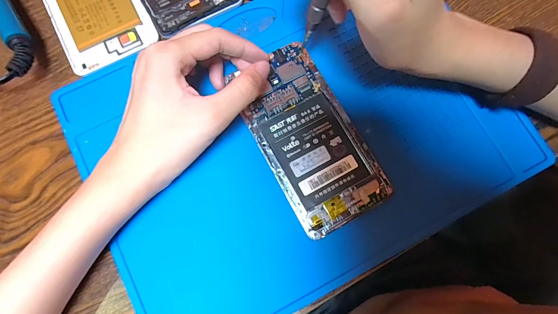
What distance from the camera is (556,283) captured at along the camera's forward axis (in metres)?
0.40

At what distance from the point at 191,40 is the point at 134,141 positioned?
0.07 meters

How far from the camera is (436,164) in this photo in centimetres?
22.2

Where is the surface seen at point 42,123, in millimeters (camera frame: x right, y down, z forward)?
(-187, -27, 230)

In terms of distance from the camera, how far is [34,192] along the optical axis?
0.22 meters

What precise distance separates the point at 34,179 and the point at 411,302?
393mm

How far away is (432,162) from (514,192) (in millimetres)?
315

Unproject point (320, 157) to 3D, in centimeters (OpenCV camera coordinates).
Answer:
(3.1, 0.0, 21.7)

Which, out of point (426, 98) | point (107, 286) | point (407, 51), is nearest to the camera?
point (407, 51)

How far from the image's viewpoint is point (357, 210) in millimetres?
210

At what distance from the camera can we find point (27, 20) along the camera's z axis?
9.59 inches

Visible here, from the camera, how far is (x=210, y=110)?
173 millimetres

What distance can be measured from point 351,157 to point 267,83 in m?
0.09

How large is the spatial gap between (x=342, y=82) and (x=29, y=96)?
0.25 meters

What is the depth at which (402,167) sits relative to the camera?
0.723 feet

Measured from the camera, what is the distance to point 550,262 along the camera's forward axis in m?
0.41

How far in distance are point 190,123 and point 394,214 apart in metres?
0.16

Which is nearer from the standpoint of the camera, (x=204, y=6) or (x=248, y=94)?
(x=248, y=94)

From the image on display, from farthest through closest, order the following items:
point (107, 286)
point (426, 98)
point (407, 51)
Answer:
point (426, 98) > point (107, 286) > point (407, 51)

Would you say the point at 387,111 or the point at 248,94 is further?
the point at 387,111

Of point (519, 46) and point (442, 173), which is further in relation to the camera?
point (442, 173)

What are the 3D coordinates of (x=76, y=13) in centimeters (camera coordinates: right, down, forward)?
(-16.6, -11.8, 23.9)

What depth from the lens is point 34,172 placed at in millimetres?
221
